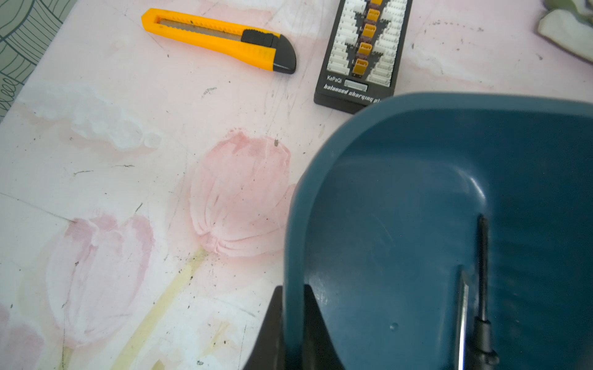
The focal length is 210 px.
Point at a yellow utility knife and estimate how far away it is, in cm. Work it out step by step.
Pixel: (258, 47)
Opposite edges: (142, 15), (296, 58)
Size in the image = √((296 - 142)² + (58 - 15)²) = 160 px
Real size ≈ 15.9 cm
Distance from the camera = focal length · real size / size in the image = 210 · 15.9 / 160 = 20.9 cm
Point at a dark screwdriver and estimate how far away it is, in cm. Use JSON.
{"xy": [482, 357], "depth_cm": 14.3}
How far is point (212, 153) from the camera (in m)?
0.192
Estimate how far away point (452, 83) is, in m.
0.200
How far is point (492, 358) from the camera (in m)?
0.142
